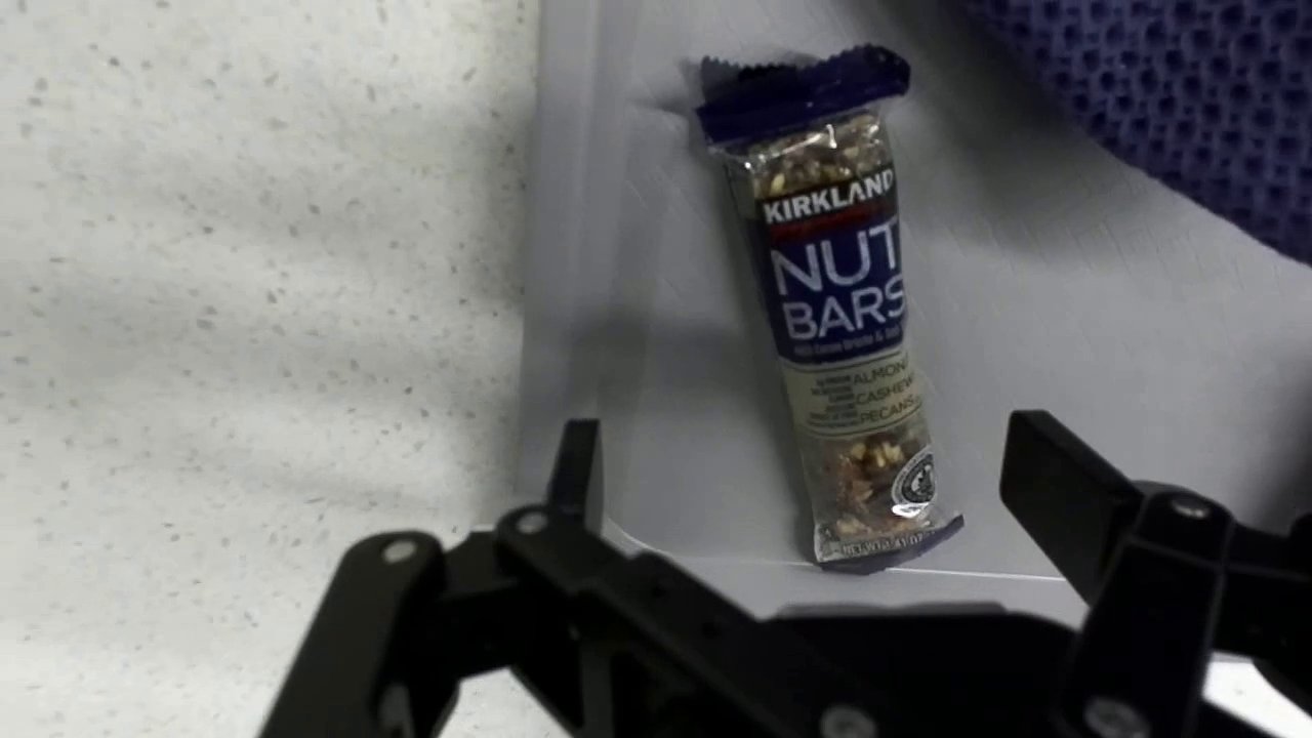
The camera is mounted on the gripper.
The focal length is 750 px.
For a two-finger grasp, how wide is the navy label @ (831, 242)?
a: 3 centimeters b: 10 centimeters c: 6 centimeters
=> a: 3 centimeters
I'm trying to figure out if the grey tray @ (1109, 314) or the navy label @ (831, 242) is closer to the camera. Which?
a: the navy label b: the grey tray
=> a: the navy label
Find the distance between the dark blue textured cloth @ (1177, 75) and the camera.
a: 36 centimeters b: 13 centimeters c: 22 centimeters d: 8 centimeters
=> b: 13 centimeters
